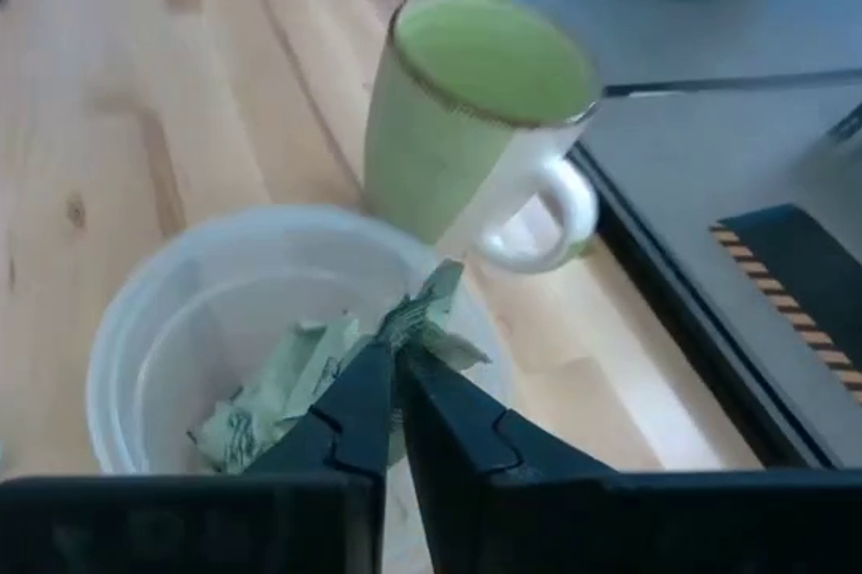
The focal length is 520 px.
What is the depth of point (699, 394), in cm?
25.9
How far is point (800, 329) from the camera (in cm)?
149.0
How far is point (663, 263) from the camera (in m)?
0.28
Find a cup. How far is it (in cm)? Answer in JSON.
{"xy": [484, 86], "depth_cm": 23.8}
